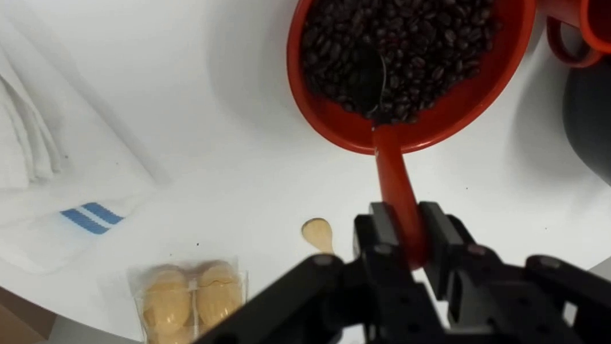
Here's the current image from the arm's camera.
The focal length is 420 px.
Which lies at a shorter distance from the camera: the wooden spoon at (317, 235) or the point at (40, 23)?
The point at (40, 23)
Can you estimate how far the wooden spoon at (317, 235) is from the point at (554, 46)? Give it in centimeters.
26.4 centimeters
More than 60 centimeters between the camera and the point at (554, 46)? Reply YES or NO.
NO
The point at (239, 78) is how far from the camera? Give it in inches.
12.3 inches
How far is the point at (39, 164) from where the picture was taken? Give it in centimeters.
30.6 centimeters
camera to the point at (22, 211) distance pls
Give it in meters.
0.332 meters
